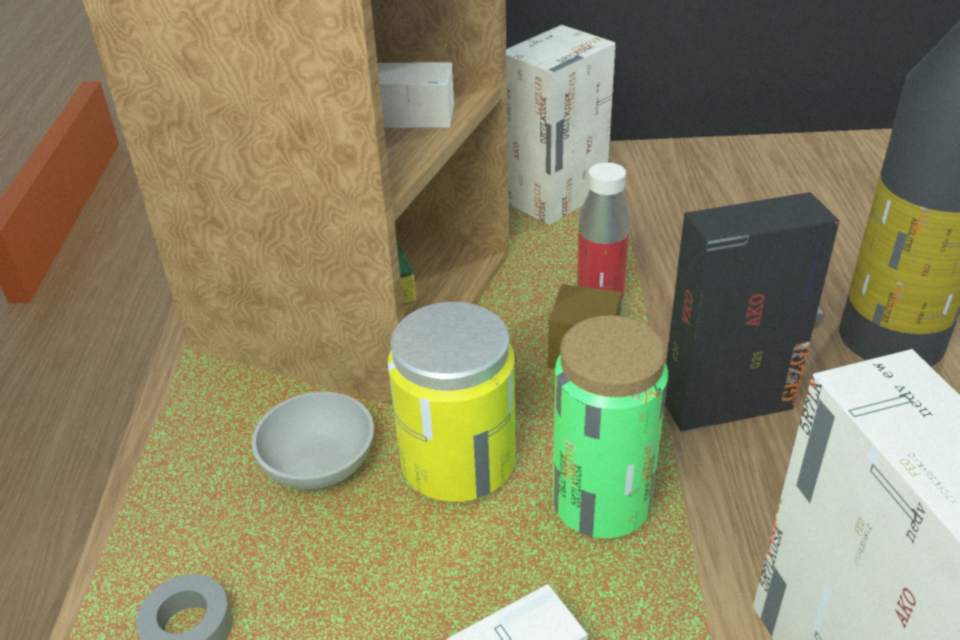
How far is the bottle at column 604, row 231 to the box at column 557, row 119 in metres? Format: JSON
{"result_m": 0.168}

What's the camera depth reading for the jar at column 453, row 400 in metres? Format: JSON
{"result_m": 0.617}

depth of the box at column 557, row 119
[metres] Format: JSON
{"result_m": 0.900}

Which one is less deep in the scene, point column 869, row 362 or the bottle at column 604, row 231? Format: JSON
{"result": "point column 869, row 362"}

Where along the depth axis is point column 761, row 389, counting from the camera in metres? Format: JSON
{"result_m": 0.724}

